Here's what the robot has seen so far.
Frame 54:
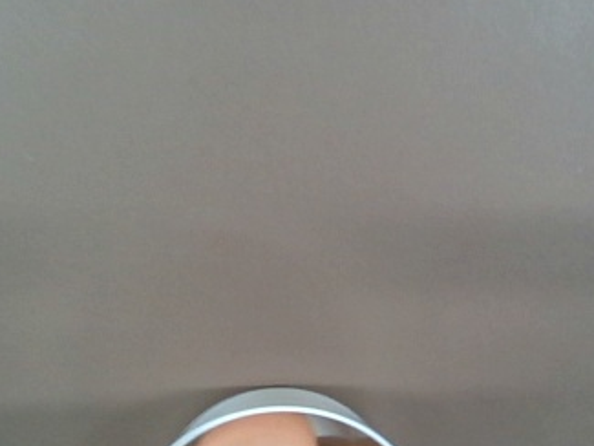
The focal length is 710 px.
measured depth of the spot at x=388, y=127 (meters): 0.287
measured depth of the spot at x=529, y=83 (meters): 0.286
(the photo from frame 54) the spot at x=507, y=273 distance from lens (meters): 0.300
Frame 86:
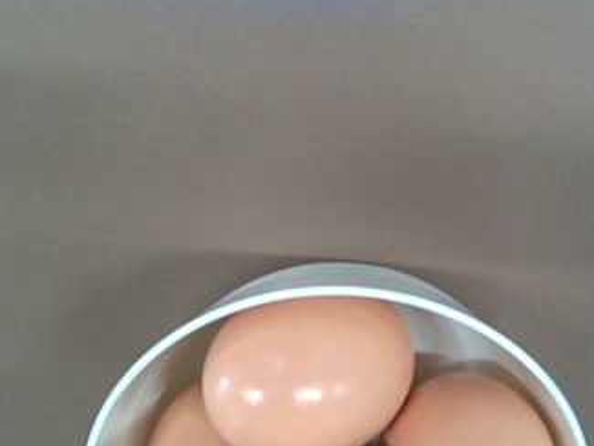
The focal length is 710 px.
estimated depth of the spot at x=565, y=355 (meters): 0.191
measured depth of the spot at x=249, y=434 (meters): 0.149
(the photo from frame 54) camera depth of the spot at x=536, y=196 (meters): 0.295
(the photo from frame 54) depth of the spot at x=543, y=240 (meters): 0.298
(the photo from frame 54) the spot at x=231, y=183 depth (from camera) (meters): 0.288
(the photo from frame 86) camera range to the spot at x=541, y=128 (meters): 0.174
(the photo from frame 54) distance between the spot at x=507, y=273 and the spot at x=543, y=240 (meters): 0.021
